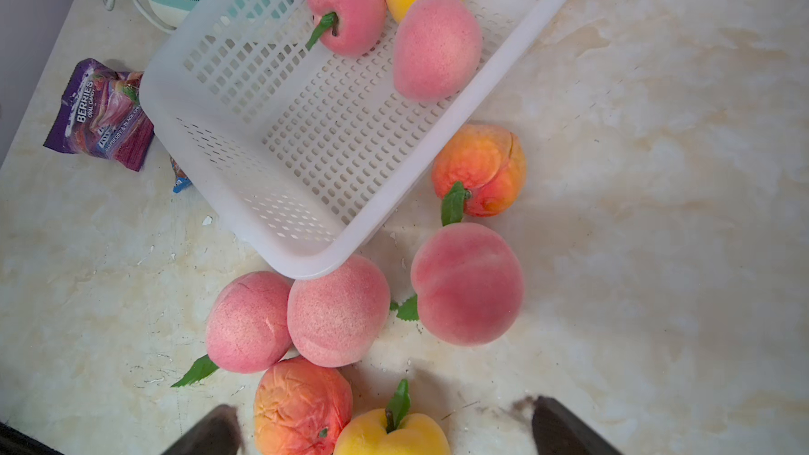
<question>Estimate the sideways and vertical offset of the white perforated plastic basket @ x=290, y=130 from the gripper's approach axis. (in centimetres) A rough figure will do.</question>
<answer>left by 11 cm, up by 4 cm</answer>
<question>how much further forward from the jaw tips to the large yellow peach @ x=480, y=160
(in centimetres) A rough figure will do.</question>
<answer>16 cm</answer>
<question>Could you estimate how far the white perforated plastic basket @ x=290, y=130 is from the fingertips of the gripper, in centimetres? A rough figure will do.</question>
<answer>32 cm</answer>
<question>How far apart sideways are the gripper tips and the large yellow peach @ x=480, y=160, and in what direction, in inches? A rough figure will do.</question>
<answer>right by 3 in</answer>
